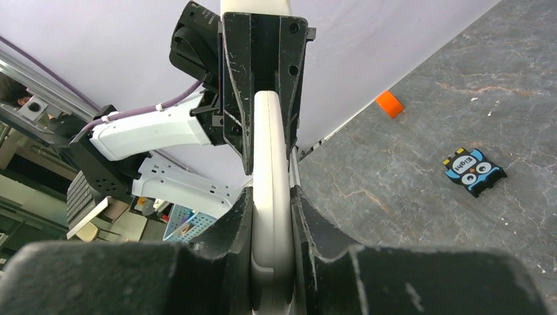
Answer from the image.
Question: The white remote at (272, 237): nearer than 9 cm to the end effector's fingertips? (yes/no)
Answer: Yes.

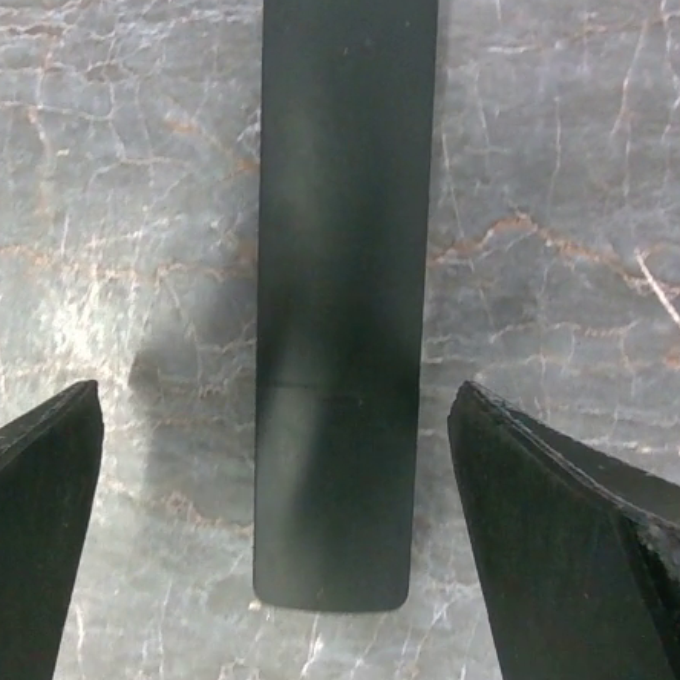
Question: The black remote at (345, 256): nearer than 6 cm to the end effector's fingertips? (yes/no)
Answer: Yes.

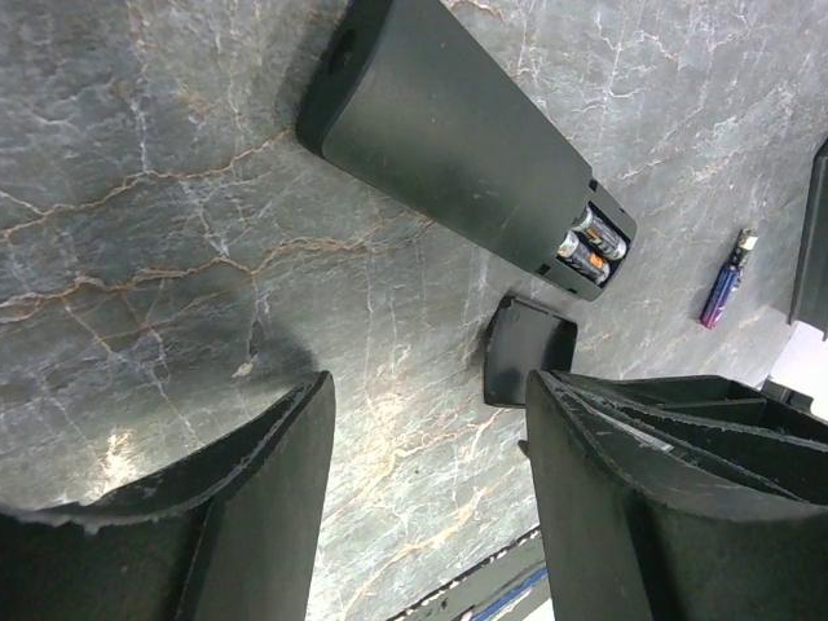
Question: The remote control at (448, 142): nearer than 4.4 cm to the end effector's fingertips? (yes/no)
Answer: No.

